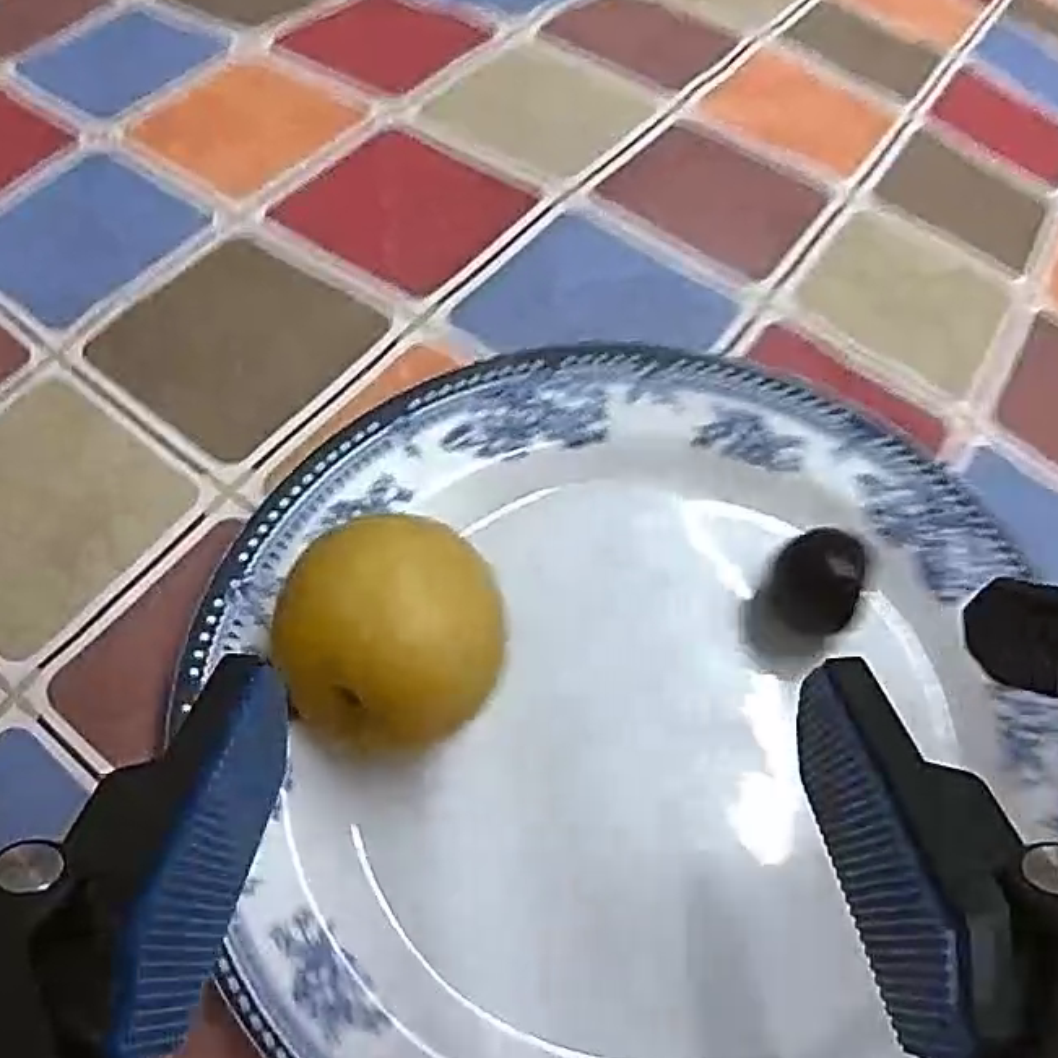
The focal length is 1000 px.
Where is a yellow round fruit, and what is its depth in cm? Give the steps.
Position in the image: (385, 618)
Edge pixels: (387, 514), (387, 750)
Apparent size = 750 - 514 = 236 px
Physical size ≈ 4.7 cm
Depth = focal length * physical size / apparent size = 1000 * 4.7 / 236 = 19.9 cm
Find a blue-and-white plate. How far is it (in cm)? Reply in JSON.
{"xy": [556, 962], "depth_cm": 18.5}
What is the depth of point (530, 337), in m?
0.290
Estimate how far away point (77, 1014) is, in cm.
6.3
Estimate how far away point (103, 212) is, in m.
0.304
